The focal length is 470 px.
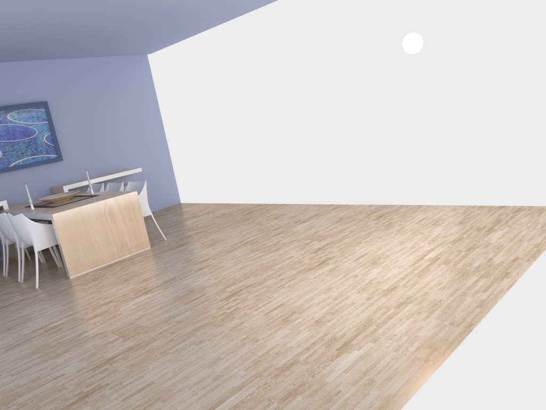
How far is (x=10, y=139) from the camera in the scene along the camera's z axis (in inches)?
264

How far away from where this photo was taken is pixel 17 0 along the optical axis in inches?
166

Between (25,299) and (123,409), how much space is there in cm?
276

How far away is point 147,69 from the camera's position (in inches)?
327

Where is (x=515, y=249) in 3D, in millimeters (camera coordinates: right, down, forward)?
(1825, 335, 3553)

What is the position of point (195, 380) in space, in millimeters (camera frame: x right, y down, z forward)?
(-418, 954, 2568)

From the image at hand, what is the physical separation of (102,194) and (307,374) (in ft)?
14.3

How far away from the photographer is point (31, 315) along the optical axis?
4.12m

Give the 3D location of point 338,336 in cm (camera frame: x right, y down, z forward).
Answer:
(38, 77, 275)

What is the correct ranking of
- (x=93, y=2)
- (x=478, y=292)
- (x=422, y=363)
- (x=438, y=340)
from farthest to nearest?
(x=93, y=2)
(x=478, y=292)
(x=438, y=340)
(x=422, y=363)

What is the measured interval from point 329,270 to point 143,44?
5227 mm

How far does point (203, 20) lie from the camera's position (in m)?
6.41

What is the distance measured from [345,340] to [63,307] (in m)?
2.71

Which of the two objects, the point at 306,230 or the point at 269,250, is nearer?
the point at 269,250

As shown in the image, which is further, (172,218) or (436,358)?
(172,218)

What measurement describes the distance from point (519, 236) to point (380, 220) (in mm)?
1510

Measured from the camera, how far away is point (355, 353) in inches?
99.8

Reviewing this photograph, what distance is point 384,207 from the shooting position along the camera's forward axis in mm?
5559

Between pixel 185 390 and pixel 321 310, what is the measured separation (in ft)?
3.44

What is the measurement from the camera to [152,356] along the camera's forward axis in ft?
9.66

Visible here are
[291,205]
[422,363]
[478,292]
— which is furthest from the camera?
[291,205]

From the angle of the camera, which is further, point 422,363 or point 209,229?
point 209,229

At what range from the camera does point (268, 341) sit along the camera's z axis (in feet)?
9.35
